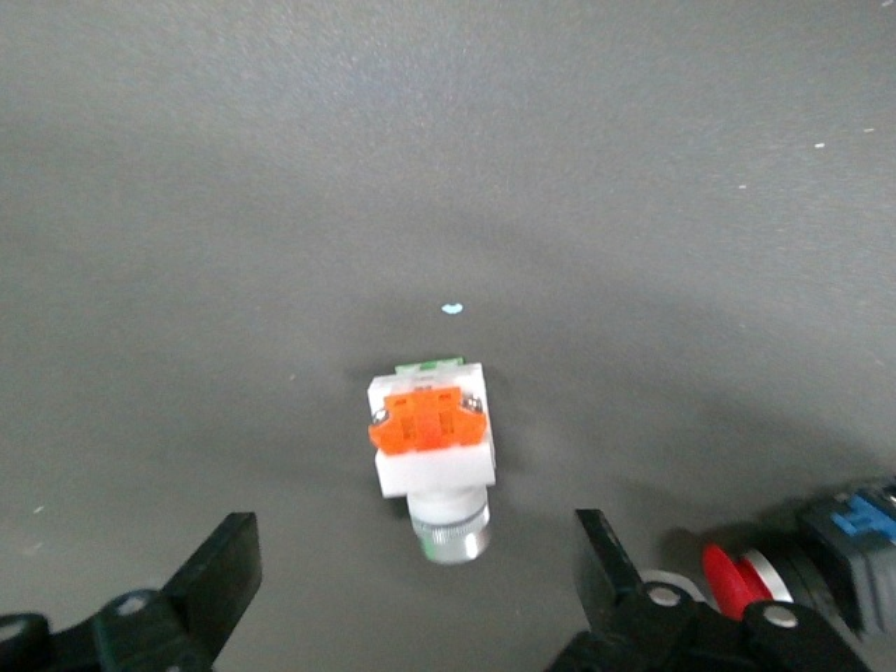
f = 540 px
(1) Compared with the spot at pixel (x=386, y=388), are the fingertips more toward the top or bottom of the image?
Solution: Bottom.
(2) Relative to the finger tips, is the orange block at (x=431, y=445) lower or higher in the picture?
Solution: Higher.
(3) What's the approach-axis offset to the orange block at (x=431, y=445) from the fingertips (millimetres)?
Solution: 8 millimetres.
